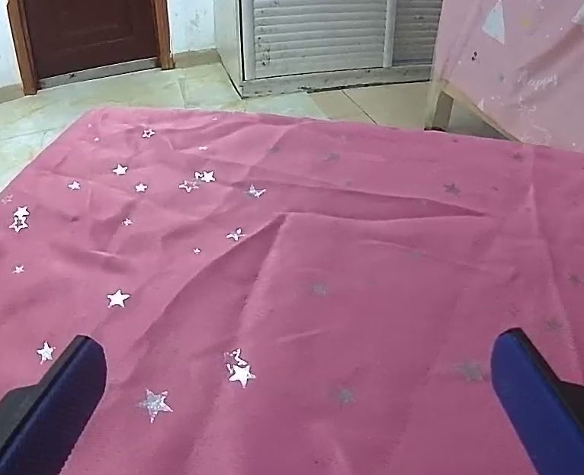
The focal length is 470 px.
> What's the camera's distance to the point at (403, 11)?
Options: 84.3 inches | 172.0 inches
84.3 inches
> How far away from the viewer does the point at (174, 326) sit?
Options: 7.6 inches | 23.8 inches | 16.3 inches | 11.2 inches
7.6 inches
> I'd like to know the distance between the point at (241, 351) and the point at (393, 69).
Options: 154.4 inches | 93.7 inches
93.7 inches
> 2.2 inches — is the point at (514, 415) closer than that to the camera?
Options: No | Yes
No
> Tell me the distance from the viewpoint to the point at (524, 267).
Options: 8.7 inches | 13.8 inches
8.7 inches
